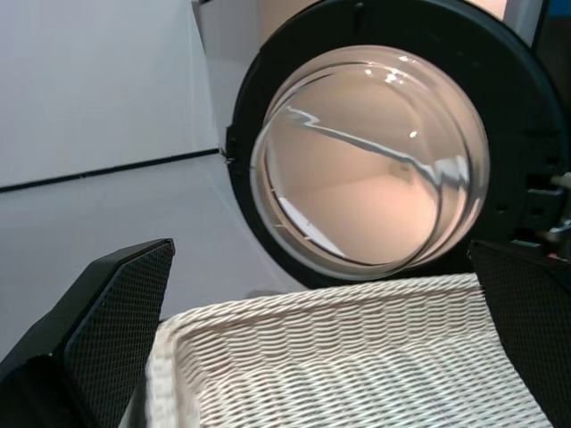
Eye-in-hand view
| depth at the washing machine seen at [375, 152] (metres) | 0.391 |
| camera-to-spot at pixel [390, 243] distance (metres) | 0.425 |
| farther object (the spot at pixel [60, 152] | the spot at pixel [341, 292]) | spot at pixel [60, 152] |
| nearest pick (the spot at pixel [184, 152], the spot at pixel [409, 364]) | spot at pixel [409, 364] |
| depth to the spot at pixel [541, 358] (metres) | 0.083 |
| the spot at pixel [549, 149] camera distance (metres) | 0.340 |
